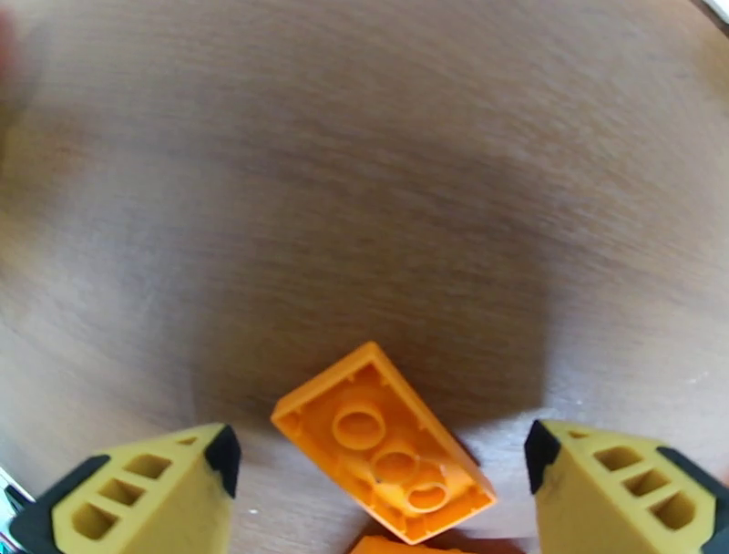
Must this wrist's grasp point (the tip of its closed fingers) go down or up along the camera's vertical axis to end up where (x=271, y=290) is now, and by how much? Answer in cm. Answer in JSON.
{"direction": "up", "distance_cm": 4.2}

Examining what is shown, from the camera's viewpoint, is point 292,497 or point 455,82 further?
point 292,497

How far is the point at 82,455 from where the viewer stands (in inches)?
4.20

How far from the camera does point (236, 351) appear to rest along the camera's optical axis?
3.85 inches

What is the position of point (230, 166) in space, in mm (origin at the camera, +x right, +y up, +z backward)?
(-36, 25, -89)

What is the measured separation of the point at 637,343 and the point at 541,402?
0.127 ft

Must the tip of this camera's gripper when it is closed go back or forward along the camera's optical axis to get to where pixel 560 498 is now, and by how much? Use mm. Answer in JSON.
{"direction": "back", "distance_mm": 22}

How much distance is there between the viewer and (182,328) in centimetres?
9.6

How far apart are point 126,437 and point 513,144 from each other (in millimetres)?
157

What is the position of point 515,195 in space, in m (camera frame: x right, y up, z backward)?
(0.036, 0.018, -0.091)

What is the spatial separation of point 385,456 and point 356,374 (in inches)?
1.00

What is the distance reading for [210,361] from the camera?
9.8 centimetres

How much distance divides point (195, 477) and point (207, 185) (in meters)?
0.070

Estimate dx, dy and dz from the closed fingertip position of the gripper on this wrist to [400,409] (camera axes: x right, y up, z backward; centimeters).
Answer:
(0.4, 1.3, 0.1)

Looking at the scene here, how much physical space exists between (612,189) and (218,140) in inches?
4.25

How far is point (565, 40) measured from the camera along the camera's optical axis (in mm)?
83

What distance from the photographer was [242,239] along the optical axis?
92mm

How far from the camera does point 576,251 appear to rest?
94mm

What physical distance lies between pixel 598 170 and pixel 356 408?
0.293 feet

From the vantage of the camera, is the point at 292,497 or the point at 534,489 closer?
the point at 534,489

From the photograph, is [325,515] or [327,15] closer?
[327,15]

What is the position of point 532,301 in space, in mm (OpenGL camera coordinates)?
(43, -10, -96)

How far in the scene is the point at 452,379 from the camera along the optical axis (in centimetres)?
10.0

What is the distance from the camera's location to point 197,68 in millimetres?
84

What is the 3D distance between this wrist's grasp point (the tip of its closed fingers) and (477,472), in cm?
3.1
